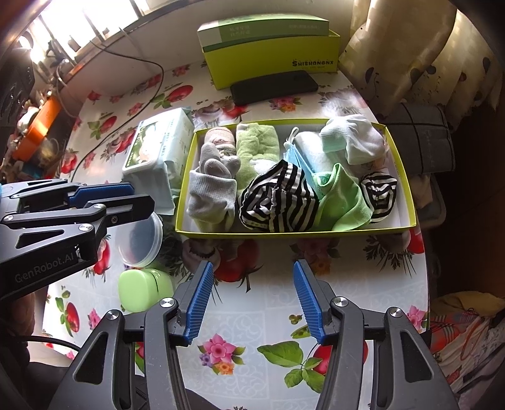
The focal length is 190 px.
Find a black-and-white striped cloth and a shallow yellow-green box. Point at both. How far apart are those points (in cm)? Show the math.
Black-and-white striped cloth: at (277, 201), depth ~ 18.5 cm
Shallow yellow-green box: at (235, 63), depth ~ 29.0 cm
Gap across the image ~ 28.4 cm
Depth gap = 29.0 - 18.5 = 10.5 cm
Distance = sqrt(gap across the image**2 + depth gap**2) = sqrt(28.4**2 + 10.5**2) = 30.3 cm
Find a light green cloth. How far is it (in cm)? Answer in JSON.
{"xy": [342, 209], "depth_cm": 19.1}
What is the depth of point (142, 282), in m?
0.171
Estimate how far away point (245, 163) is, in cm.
21.4
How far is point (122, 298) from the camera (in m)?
0.168
